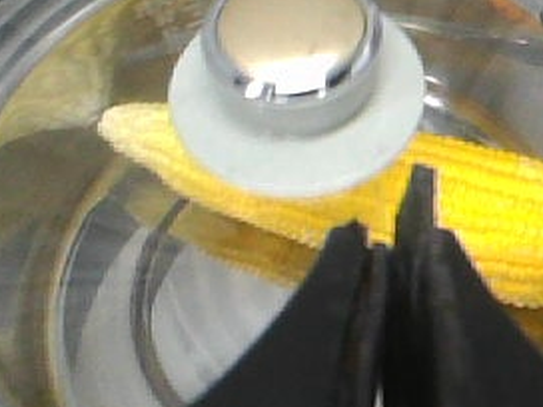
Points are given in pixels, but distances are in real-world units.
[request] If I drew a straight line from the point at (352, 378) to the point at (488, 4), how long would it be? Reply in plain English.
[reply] The point at (352, 378) and the point at (488, 4) sit about 27.1 cm from each other.
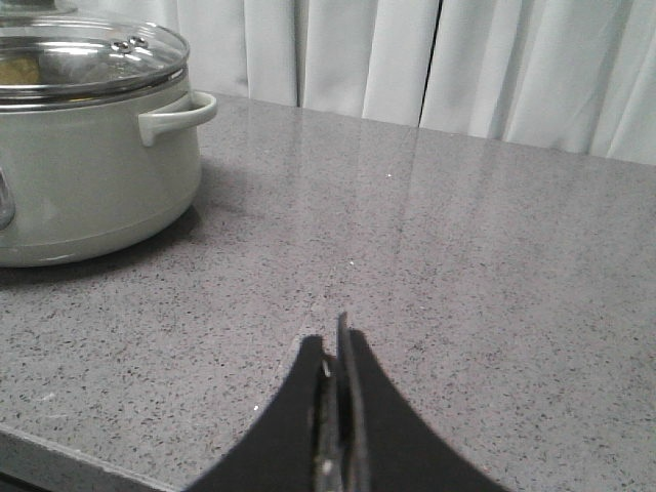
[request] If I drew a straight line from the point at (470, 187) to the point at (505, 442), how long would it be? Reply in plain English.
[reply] The point at (470, 187) and the point at (505, 442) sit about 36.1 cm from each other.
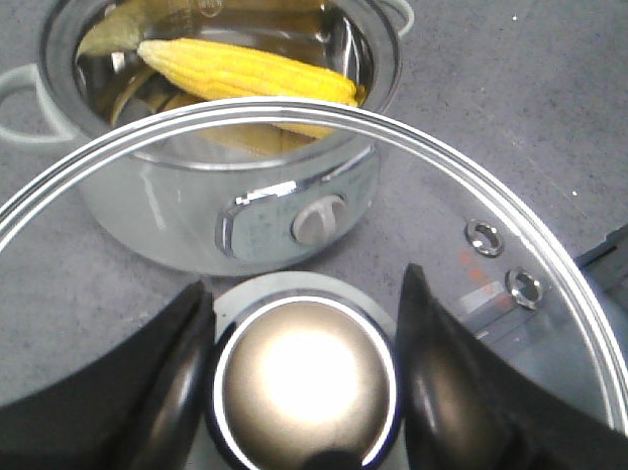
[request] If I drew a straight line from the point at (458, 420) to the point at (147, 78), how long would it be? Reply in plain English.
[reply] The point at (458, 420) and the point at (147, 78) sit about 40.8 cm from each other.
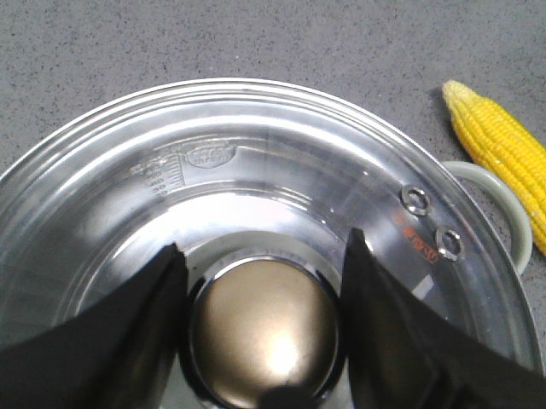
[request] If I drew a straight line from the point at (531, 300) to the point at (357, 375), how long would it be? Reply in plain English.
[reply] The point at (531, 300) and the point at (357, 375) sit about 29.4 cm from each other.
